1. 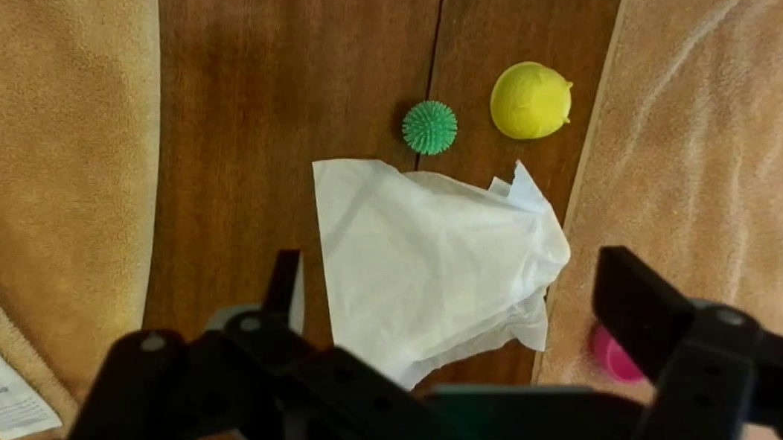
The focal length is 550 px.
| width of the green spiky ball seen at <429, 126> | 4.0 cm |
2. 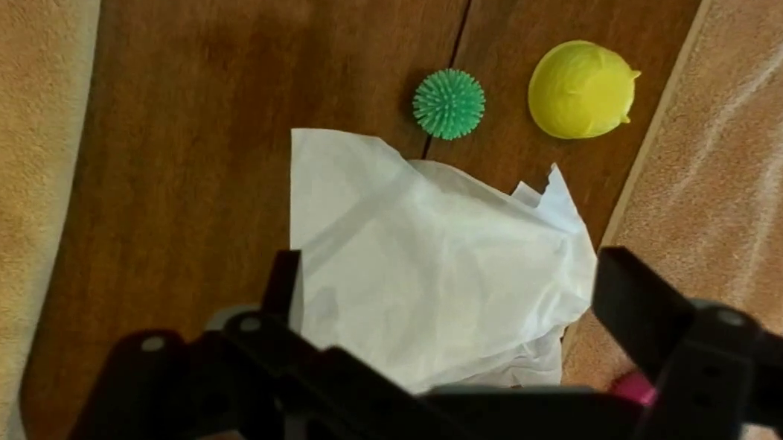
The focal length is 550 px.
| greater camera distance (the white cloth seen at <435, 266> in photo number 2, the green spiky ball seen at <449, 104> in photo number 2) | the white cloth |
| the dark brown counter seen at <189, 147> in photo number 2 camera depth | 30.6 cm |
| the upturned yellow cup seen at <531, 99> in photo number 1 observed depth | 39.6 cm |
